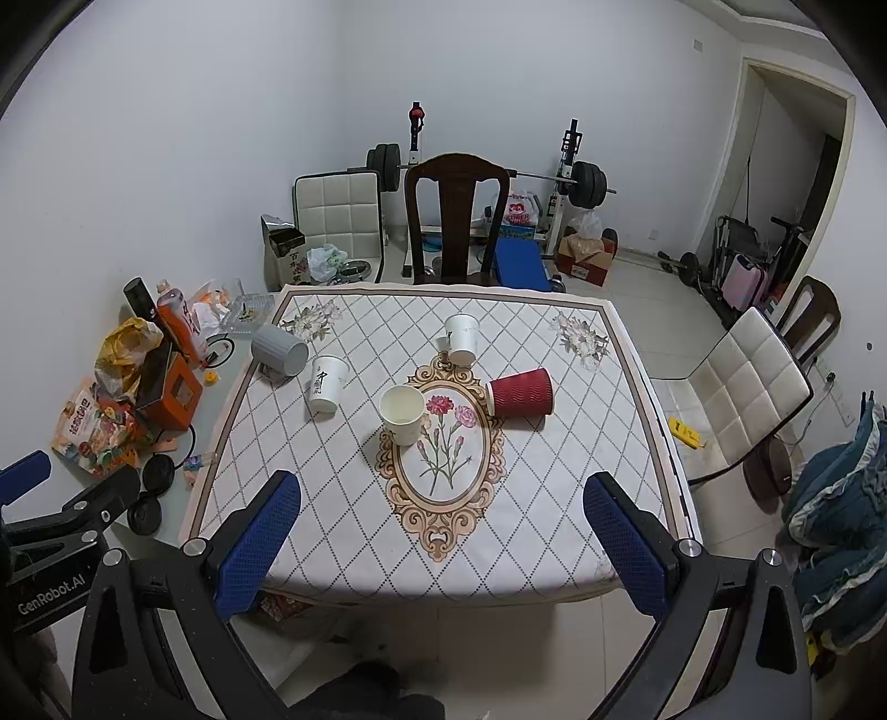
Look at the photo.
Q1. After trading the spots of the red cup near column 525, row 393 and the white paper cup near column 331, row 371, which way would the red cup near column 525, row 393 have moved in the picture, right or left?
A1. Left.

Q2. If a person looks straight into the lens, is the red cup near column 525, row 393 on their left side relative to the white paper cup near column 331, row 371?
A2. Yes.

